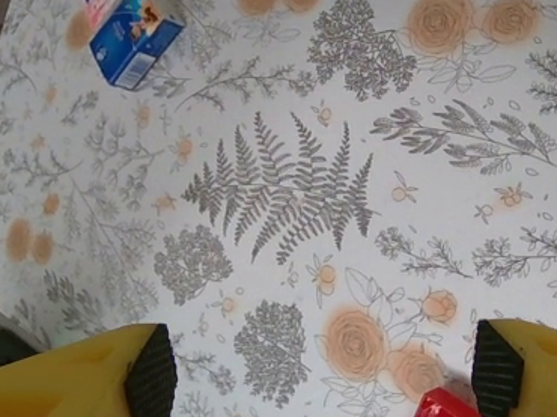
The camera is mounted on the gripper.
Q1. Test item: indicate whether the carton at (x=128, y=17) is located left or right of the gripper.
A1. left

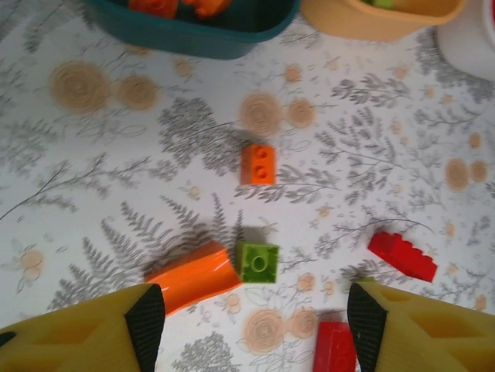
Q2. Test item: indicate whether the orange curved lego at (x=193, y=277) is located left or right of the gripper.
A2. left

